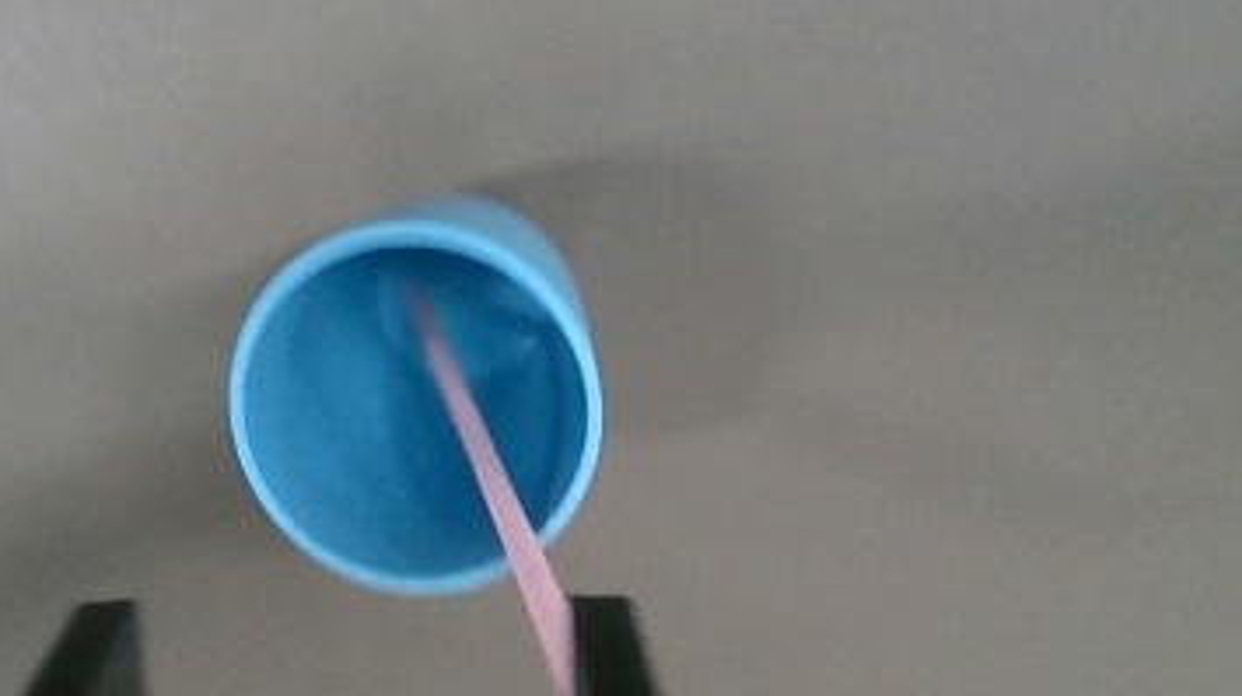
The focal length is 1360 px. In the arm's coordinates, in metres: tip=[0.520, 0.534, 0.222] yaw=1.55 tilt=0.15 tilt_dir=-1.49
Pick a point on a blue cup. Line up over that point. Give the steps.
Blue cup: pixel (299, 417)
Going straight down, the gripper lands at: (514, 279)
Gap right in the image ≈ -0.047 m
Gap up in the image ≈ -0.021 m
Image right, in the arm's axes = (cos(yaw), sin(yaw)) = (cos(1.55), sin(1.55)) = (0.021, 1.000)
Image up, in the arm's axes = (-sin(yaw), cos(yaw)) = (-1.000, 0.021)
Move = gap right * image right + gap up * image up = -0.047 * (0.021, 1.000) + (-0.021) * (-1.000, 0.021) = (0.020, -0.047) m
New position = tip + move = (0.520, 0.534) + (0.020, -0.047) = (0.540, 0.487) m
Distance to move = sqrt(0.020^2 + (-0.047)^2) = 0.051 m
Lined up before moving (within 0.02 m)? 0.051 >= 0.02, so no
